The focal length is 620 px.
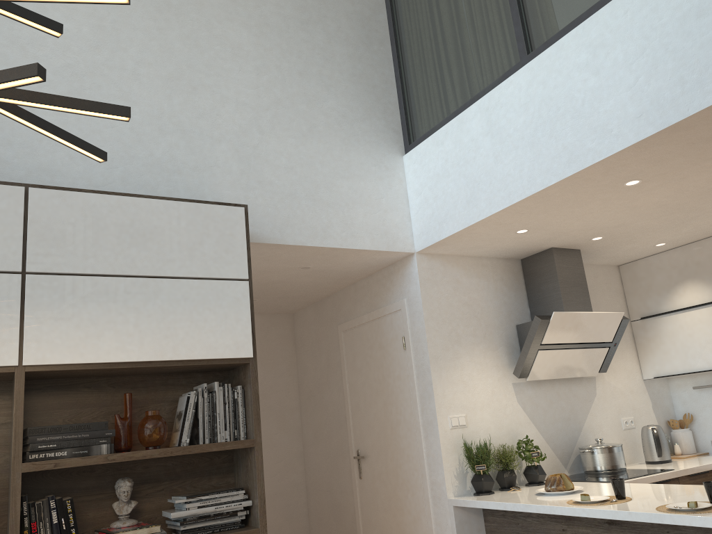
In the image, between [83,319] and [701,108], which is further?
[83,319]

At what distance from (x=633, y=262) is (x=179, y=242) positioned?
374 cm

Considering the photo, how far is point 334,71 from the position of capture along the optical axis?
4187mm

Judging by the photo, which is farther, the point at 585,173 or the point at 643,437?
the point at 643,437

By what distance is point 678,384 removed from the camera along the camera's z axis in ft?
16.4

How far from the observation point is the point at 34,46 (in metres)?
3.21

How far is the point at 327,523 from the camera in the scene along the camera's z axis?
502 centimetres

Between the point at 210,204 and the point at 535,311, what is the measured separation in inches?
99.1

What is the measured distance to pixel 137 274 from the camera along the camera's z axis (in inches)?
111

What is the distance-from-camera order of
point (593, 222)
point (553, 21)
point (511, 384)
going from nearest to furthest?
1. point (553, 21)
2. point (593, 222)
3. point (511, 384)

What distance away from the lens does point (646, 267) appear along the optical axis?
493 centimetres

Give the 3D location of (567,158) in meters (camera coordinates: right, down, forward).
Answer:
(1.04, -0.54, 3.04)

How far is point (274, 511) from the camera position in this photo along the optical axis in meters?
5.19

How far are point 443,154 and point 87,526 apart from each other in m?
2.80

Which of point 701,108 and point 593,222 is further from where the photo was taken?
point 593,222

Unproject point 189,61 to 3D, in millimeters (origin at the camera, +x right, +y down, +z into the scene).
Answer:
(-985, -1215, 3648)

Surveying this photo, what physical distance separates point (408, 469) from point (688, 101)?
2740 millimetres

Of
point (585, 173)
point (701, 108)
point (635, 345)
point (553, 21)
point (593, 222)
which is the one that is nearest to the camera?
point (701, 108)

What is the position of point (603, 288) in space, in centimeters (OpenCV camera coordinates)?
(200, 17, 498)

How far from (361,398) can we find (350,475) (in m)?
0.62

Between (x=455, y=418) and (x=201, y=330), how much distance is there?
181cm

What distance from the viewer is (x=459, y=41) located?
3.88 metres

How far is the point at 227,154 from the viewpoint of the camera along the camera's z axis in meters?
3.61
